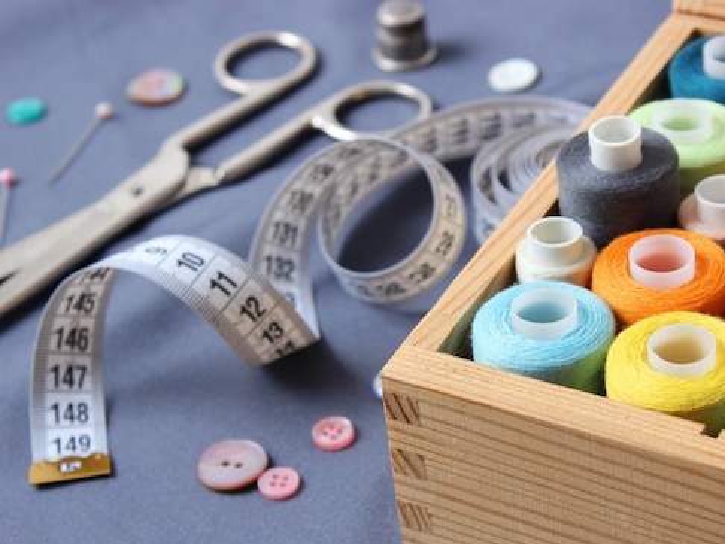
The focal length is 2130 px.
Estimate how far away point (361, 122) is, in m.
0.71
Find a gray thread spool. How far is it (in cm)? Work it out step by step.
Location: (618, 179)
Opposite edges: (558, 182), (679, 176)
Apparent size = √((679 − 558)² + (182 − 176)²) = 121 px
Actual size ≈ 3.1 cm
Depth = focal length × actual size / apparent size = 2130 × 3.1 / 121 = 54.6 cm
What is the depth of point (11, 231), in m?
0.67
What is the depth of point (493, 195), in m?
0.66
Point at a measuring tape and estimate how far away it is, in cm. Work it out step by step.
Location: (266, 276)
Opposite edges: (33, 406), (570, 102)
Apparent size = √((570 − 33)² + (406 − 102)²) = 617 px
Actual size ≈ 17.7 cm
Depth = focal length × actual size / apparent size = 2130 × 17.7 / 617 = 61.1 cm
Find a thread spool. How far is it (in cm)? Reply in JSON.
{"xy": [683, 368], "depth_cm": 49.8}
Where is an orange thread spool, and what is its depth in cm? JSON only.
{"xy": [664, 300], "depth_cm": 52.3}
